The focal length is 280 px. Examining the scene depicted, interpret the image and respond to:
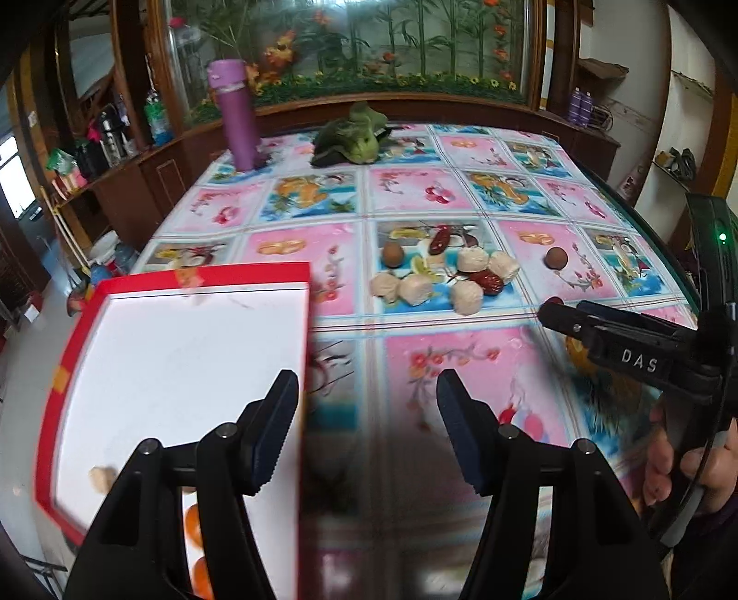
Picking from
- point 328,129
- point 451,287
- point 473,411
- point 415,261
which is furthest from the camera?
point 328,129

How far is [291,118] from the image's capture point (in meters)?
1.03

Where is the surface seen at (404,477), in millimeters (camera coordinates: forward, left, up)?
(146, -23, -103)

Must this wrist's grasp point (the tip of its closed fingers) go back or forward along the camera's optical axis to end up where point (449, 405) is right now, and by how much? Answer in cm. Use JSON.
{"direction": "back", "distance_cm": 3.5}

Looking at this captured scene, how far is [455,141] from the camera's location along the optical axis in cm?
47.5

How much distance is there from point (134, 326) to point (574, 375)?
15.79 inches

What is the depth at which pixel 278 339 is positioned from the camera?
0.21 m

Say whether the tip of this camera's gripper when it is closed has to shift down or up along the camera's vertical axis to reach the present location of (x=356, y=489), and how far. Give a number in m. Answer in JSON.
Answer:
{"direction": "down", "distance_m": 0.075}

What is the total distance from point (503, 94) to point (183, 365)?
1.61m

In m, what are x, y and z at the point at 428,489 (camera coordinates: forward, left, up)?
(0.139, -0.037, -0.110)

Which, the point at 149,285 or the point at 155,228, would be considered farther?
the point at 155,228

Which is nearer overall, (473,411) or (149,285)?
(473,411)

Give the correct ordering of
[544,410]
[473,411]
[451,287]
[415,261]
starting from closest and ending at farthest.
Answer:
[473,411]
[544,410]
[451,287]
[415,261]

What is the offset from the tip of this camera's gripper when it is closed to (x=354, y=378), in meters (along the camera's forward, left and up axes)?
(0.061, 0.008, -0.016)

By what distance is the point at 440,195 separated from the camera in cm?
34.4

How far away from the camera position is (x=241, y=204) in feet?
1.19

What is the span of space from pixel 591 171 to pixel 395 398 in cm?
65.4

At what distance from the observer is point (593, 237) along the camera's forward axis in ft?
0.95

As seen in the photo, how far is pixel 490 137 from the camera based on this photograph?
486 millimetres

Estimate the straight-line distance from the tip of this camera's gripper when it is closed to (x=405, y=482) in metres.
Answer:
0.08

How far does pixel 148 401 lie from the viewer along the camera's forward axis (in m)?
0.17

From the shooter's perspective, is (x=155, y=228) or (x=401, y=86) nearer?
(x=401, y=86)

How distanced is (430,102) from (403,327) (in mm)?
1251

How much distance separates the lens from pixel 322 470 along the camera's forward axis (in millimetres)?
151

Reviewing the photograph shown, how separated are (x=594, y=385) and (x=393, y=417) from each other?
6.60 inches

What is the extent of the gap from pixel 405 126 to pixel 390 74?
0.82 meters

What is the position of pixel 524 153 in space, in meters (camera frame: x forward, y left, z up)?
(0.458, -0.326, 0.311)
